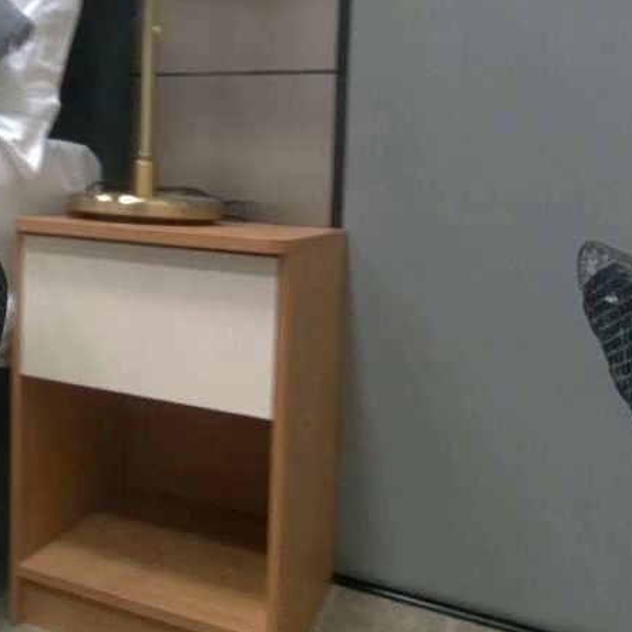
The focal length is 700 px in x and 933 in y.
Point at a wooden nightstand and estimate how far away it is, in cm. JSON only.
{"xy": [177, 427], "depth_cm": 118.6}
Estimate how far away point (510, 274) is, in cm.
96.8
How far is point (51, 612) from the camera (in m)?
0.969
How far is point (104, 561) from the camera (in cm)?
101.0
